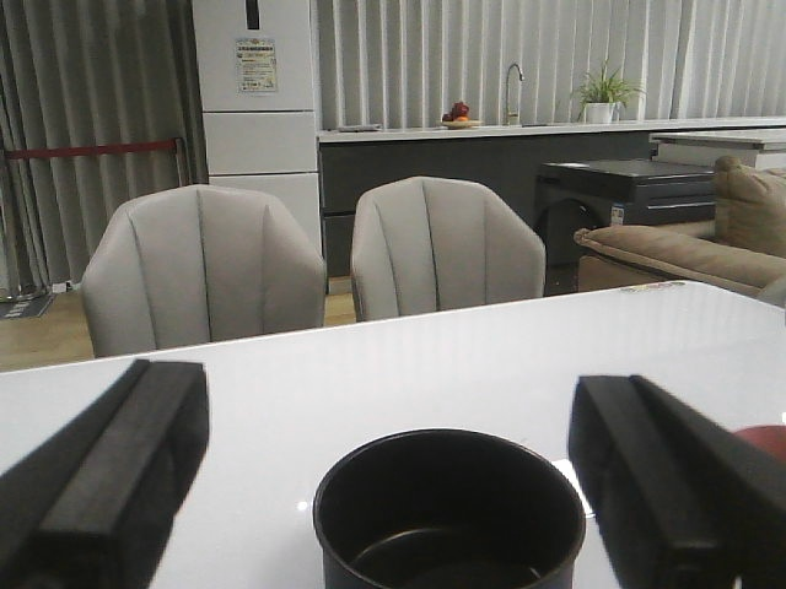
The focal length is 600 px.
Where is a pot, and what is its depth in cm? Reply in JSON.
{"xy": [450, 509], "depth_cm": 46.6}
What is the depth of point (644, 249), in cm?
175.8
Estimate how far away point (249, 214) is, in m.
1.339
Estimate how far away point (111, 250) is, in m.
1.195
